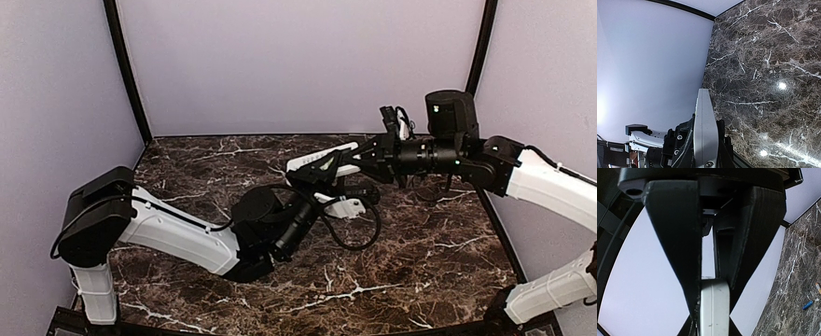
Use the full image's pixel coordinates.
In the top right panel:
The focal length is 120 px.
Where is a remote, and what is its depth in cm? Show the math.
Pixel: (705, 129)
Endpoints: (693, 128), (717, 128)
Size in the image = 717 − 693 = 24 px
Real size ≈ 1.5 cm
Distance = focal length × real size / size in the image = 120 × 1.5 / 24 = 7.5 cm
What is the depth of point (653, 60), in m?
0.678
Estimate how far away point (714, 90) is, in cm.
64.4
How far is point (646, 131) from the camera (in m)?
0.395
